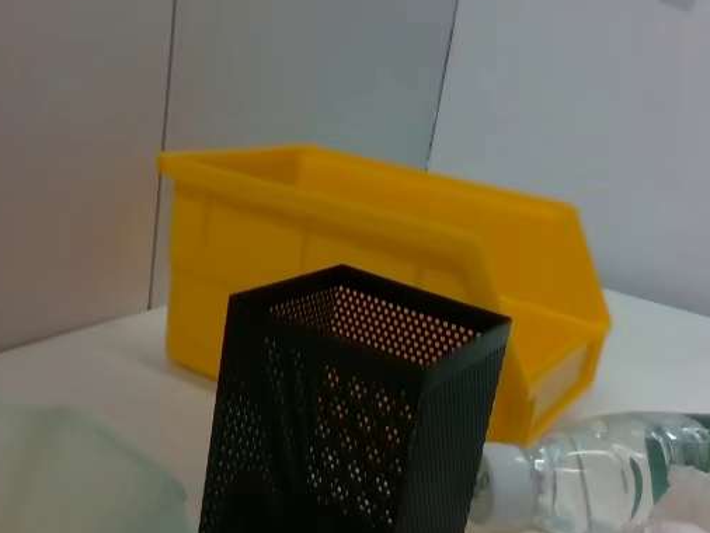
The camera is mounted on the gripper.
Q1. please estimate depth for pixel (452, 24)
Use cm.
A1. About 84.8 centimetres.

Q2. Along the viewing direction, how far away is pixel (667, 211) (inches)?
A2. Somewhere near 31.2 inches.

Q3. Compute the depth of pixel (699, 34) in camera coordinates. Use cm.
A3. The camera is 75.5 centimetres from pixel (699, 34).

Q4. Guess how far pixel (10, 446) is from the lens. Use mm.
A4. Maybe 278 millimetres.

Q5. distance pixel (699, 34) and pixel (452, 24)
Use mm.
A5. I'd say 222 millimetres.

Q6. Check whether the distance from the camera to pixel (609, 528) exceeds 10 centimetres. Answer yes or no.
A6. yes

